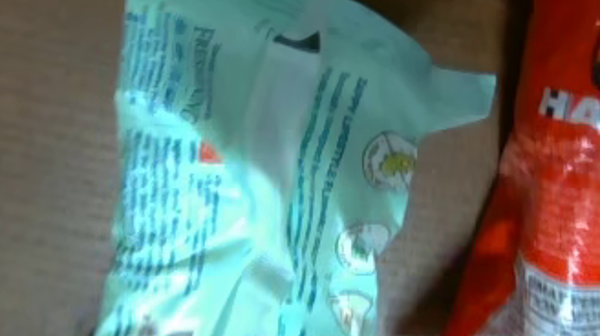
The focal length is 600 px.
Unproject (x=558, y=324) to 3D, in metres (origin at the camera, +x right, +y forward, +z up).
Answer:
(0.057, 0.130, -0.034)

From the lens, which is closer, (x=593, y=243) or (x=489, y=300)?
(x=593, y=243)

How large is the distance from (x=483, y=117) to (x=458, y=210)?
1.06 inches

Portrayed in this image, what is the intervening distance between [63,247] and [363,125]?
0.094 meters

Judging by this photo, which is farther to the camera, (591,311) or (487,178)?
(487,178)

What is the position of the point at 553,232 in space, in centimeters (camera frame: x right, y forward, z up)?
(5.3, 12.4, -1.4)

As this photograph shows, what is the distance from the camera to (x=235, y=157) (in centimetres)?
12.8

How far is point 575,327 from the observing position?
130 millimetres

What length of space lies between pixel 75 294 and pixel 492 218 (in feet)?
0.385

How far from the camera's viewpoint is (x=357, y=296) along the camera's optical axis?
131mm

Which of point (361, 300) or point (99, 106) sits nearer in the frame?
point (361, 300)

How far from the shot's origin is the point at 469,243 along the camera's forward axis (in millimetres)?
164

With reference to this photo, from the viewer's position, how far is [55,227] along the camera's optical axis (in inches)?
6.43

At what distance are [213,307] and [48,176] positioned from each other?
0.197 ft

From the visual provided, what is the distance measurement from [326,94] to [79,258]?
9.0 cm

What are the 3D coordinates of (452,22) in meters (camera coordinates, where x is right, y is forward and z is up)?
(0.038, 0.147, 0.036)

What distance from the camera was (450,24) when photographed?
0.148m

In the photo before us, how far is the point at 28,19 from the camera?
0.148 meters

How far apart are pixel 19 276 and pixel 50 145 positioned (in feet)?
0.133

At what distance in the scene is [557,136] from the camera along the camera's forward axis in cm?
12.0

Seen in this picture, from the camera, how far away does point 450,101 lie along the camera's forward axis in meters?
0.144
